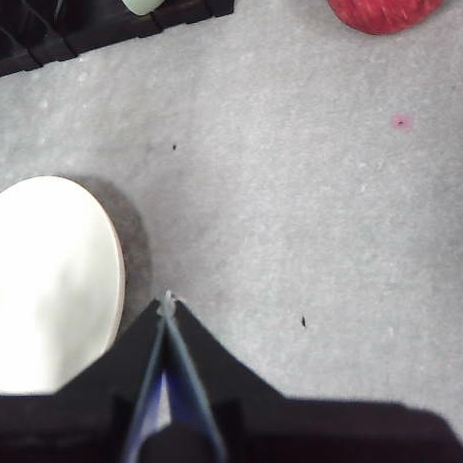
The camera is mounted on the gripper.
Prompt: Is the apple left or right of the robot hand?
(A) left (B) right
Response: (B)

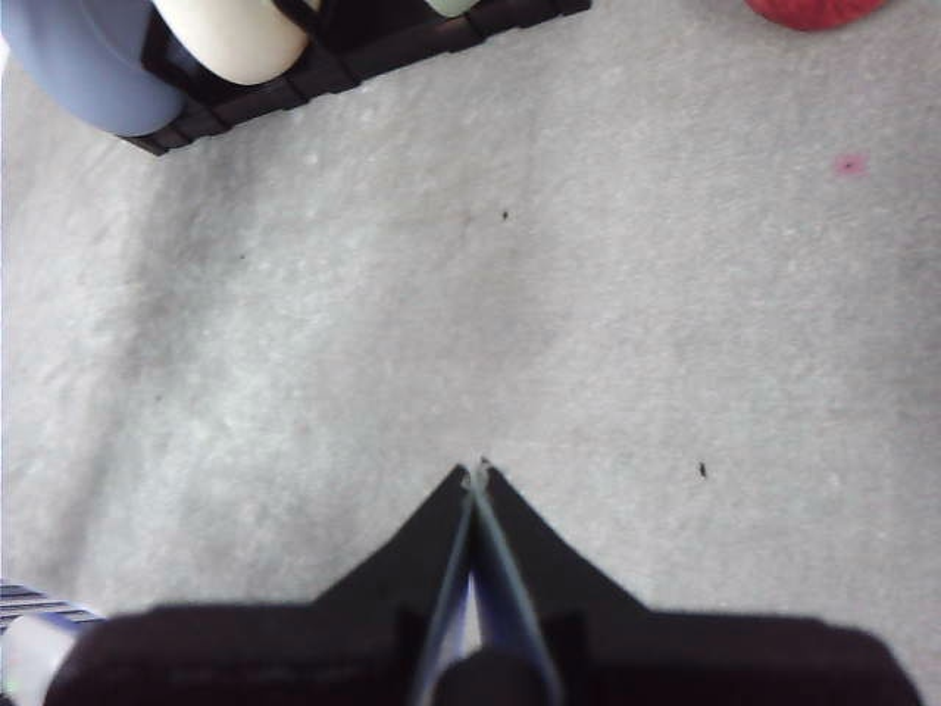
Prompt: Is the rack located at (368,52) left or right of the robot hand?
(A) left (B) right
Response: (A)

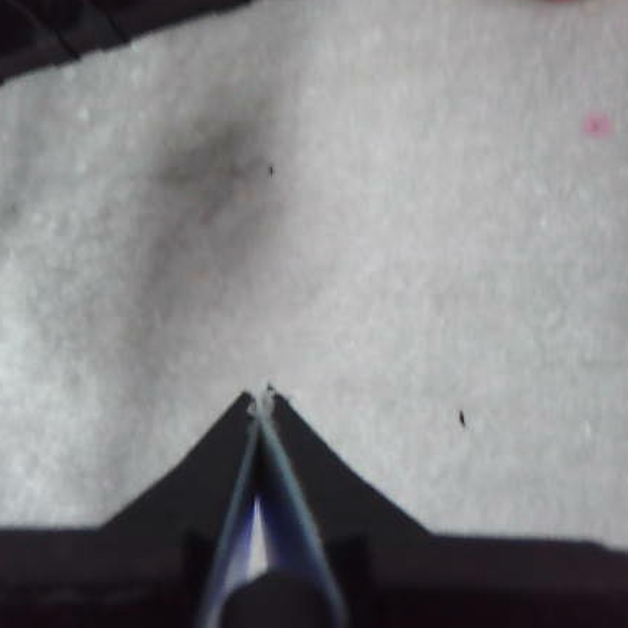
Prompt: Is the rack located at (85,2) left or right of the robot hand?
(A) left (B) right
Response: (A)

